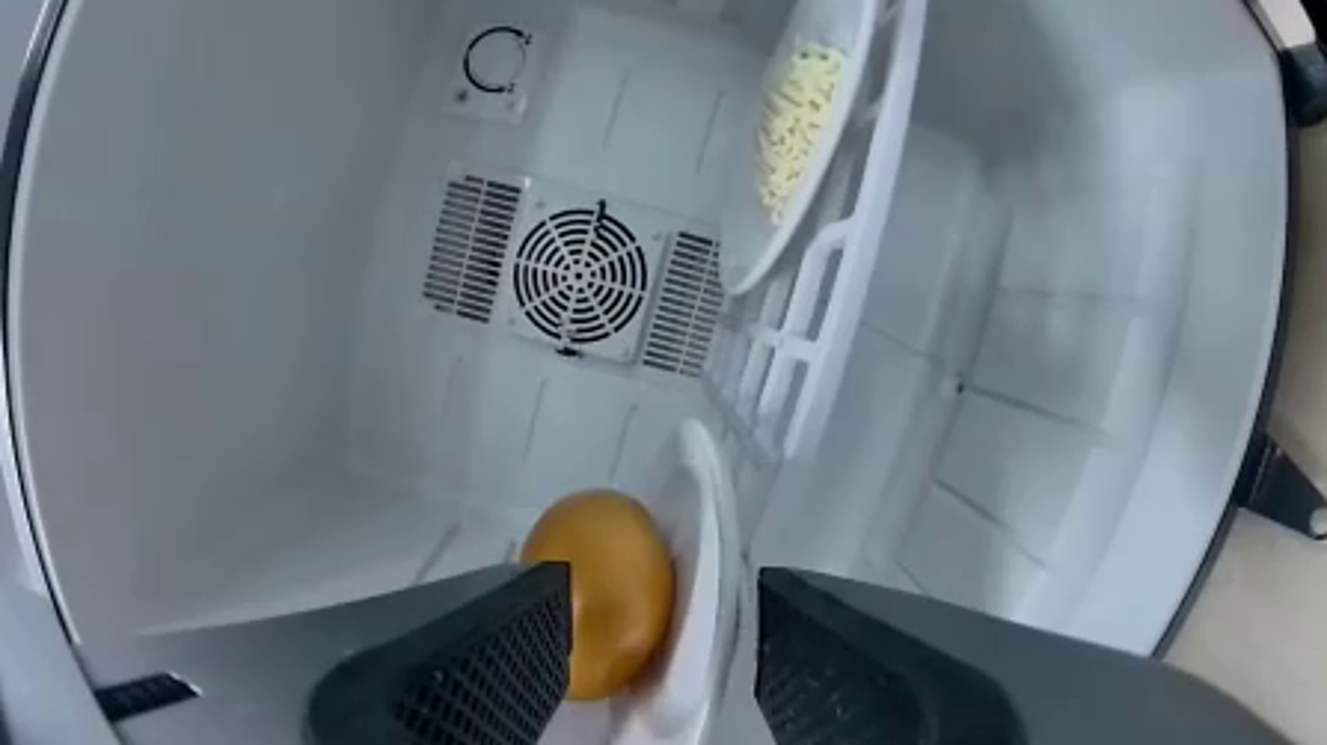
the round fan grille seen at (577, 262) measured width (cm) = 7.7
sensor-to-round fan grille seen at (577, 262) distance (cm) = 25.1
